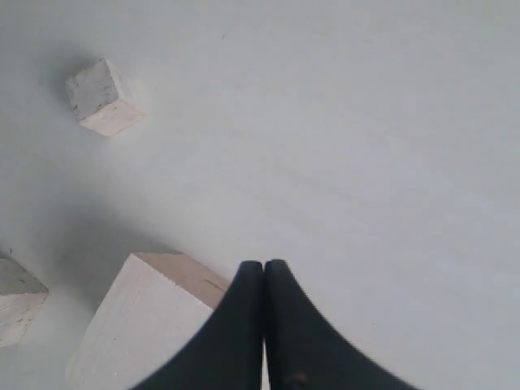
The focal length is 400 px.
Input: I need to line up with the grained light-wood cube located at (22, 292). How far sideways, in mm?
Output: Maybe 182 mm to the left.
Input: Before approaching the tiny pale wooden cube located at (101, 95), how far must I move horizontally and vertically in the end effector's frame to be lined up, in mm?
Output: Move 120 mm to the left and 26 mm up.
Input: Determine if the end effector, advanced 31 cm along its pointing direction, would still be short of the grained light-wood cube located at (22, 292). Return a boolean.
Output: False
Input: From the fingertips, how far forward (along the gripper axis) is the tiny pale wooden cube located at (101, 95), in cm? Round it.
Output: About 22 cm.
